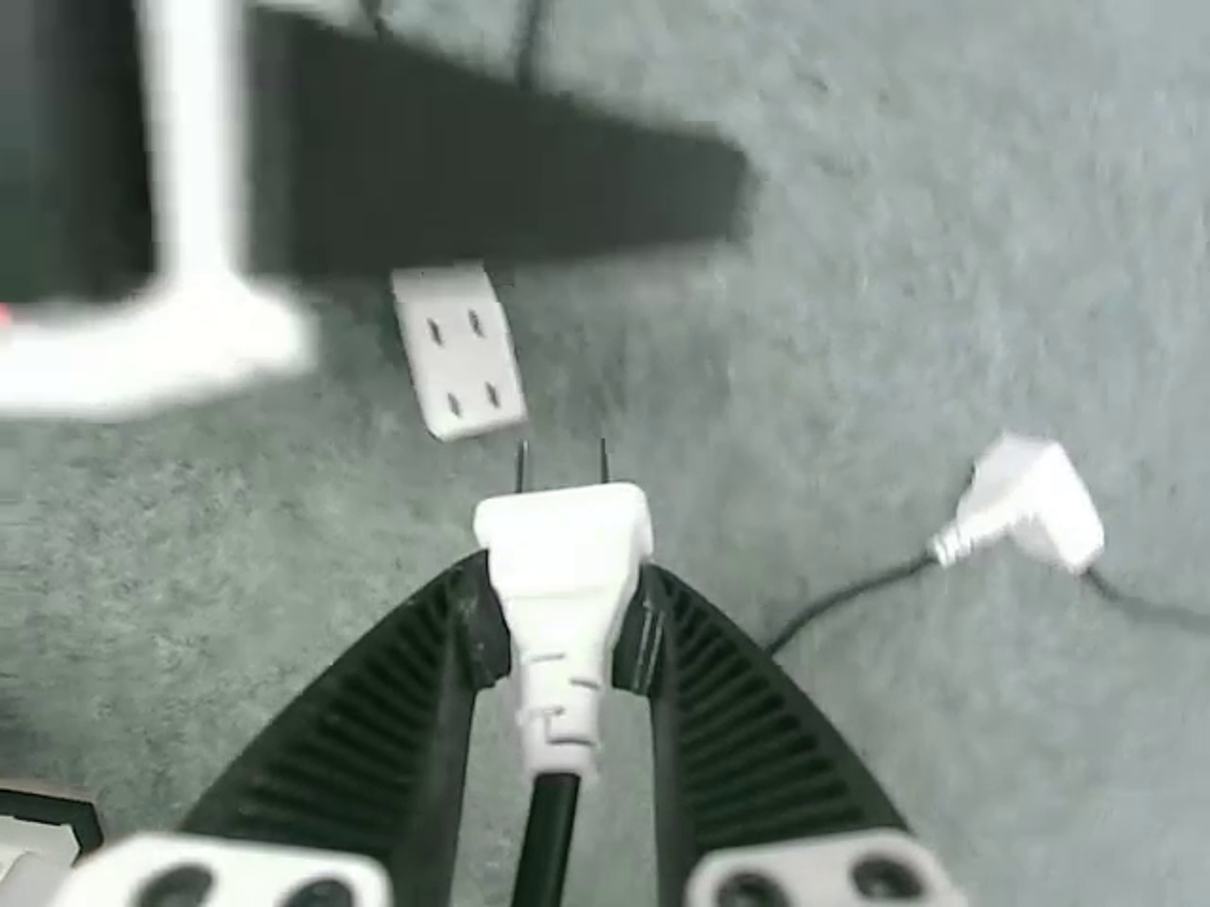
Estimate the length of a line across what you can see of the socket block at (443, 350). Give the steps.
Physical size ≈ 3.0 cm
Edge pixels: (409, 359), (508, 334)
Size in the image = √((508 − 409)² + (359 − 334)²) = 102 px
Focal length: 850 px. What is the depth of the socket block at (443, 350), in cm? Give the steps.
Depth = focal length × physical size ÷ size in the image = 850 × 3.0 ÷ 102 = 25.0 cm
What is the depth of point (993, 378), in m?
0.33
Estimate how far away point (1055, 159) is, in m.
0.32
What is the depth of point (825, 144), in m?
0.29
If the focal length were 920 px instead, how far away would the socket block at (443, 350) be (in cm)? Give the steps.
Depth = focal length × physical size ÷ size in the image = 920 × 3.0 ÷ 102 = 27.1 cm
